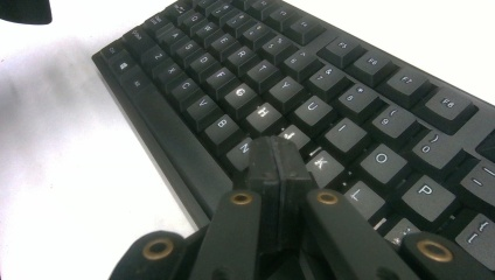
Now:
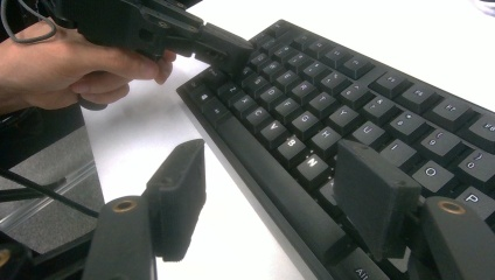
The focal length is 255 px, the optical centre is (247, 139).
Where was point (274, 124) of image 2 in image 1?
[204, 99]
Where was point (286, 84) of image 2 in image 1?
[222, 50]
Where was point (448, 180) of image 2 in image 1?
[401, 168]
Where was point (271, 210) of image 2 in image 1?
[193, 210]
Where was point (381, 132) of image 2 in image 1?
[327, 109]
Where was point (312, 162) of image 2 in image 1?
[244, 148]
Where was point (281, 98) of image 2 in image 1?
[215, 67]
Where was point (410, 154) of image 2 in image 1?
[360, 136]
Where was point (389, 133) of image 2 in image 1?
[337, 111]
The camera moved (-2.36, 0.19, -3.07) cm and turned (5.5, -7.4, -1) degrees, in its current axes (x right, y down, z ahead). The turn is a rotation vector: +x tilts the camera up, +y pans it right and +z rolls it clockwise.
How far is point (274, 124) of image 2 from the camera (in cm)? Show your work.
Match in image 1: (204, 99)
Lens distortion: small
Without the rotation = (204, 99) rotated by (-5.5, 7.4, 1) degrees = (238, 124)
Disparity in x = 238 - 274 = -36 px
Pixels from centre = 238 - 247 = -9 px
Depth = (focal length * move right - pixels from centre * move ahead) / disparity = (255 * (-2.36) - (-9) * (-3.07)) / (-36) = (-601.8 - 27.63) / (-36) = -629.43 / (-36) = 17.5 cm
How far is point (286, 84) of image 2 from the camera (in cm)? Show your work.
Match in image 1: (222, 50)
Lens distortion: small
Without the rotation = (222, 50) rotated by (-5.5, 7.4, 1) degrees = (257, 77)
Disparity in x = 257 - 286 = -29 px
Pixels from centre = 257 - 247 = 10 px
Depth = (focal length * move right - pixels from centre * move ahead) / disparity = (255 * (-2.36) - 10 * (-3.07)) / (-29) = (-601.8 - (-30.7)) / (-29) = -571.1 / (-29) = 19.7 cm
